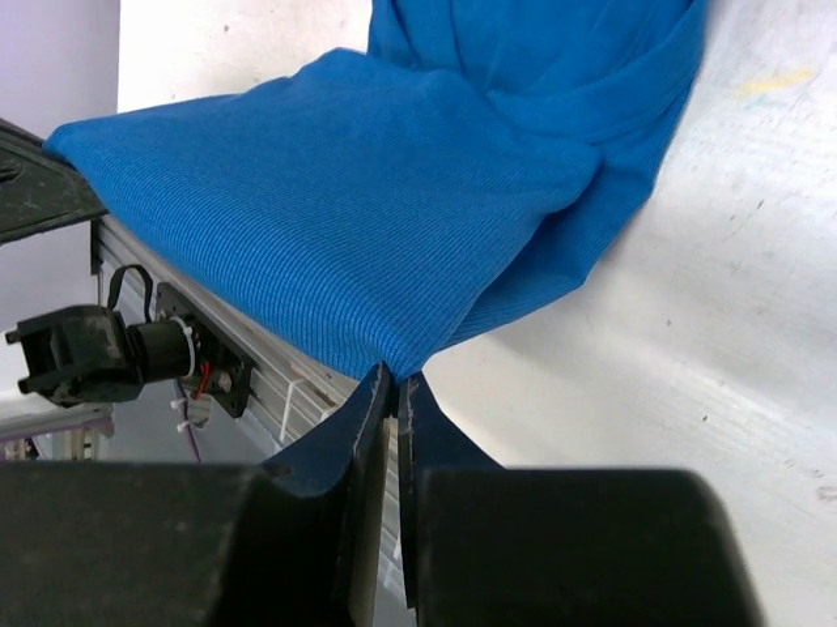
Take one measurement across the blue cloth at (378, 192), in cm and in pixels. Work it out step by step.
True size ≈ 21.3 cm
Opposite edges: (185, 271), (699, 63)
Apparent size = √((699 - 185)² + (271 - 63)²) = 554 px
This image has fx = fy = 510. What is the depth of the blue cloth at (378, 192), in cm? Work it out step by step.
Depth = focal length × true size / apparent size = 510 × 21.3 / 554 = 19.6 cm
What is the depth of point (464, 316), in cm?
16.5
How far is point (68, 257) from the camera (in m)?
0.710
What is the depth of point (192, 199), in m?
0.171
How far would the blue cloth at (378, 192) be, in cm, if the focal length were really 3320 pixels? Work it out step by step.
Depth = focal length × true size / apparent size = 3320 × 21.3 / 554 = 127.6 cm
